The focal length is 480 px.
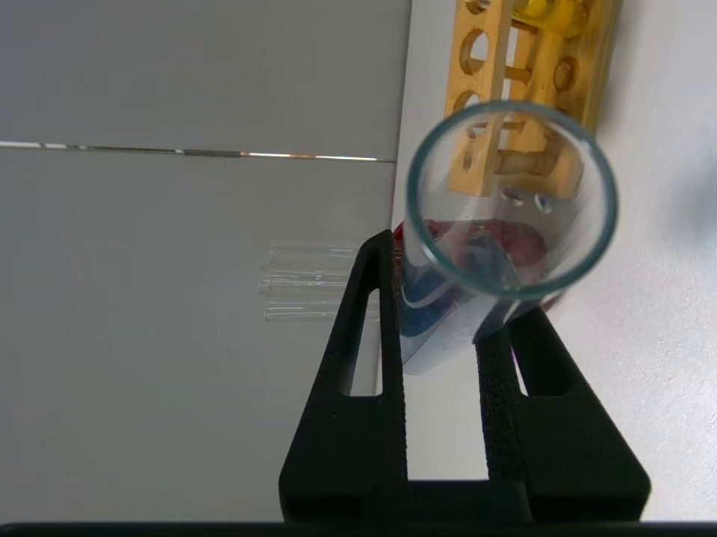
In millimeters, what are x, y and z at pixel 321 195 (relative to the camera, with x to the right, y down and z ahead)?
(-34, -68, 457)

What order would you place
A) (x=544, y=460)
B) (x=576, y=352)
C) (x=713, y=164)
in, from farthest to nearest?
(x=576, y=352) → (x=713, y=164) → (x=544, y=460)

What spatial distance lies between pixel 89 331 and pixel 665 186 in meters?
0.420

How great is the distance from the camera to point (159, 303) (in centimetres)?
41.9

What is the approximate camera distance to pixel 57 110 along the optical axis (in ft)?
1.130

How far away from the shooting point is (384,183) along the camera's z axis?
48.5 cm

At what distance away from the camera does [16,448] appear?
0.400m

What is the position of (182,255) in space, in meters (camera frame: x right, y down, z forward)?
(-0.147, -0.011, 0.415)

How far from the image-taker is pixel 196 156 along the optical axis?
0.395 metres

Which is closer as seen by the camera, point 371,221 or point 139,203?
point 139,203

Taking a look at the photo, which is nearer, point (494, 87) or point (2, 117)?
point (494, 87)

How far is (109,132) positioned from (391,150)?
24.4 centimetres

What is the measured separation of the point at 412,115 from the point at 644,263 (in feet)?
0.858

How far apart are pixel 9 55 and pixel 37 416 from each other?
270mm

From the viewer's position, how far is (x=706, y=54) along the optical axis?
0.730 ft

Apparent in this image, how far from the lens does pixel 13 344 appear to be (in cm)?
37.8

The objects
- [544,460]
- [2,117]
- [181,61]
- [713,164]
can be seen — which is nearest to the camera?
[544,460]

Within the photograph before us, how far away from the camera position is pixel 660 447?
0.848 ft

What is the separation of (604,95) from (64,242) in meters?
0.386

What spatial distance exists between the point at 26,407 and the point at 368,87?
39.1 centimetres

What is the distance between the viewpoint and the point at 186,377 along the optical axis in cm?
45.1

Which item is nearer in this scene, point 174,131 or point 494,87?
point 494,87

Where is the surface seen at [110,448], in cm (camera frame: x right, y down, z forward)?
(-21.7, 15.9, 43.7)
